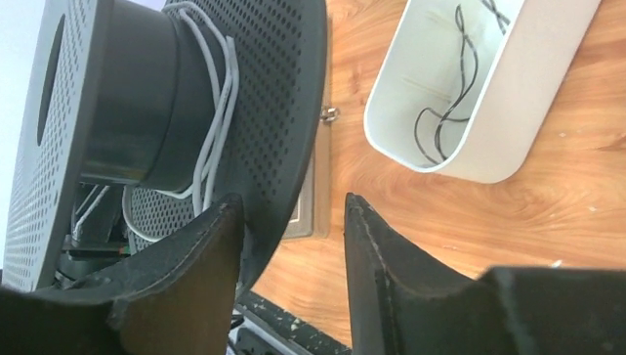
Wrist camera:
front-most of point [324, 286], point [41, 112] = point [41, 112]
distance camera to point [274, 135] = 138 mm
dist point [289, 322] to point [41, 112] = 421 mm
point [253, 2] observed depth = 157 mm
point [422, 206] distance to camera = 381 mm
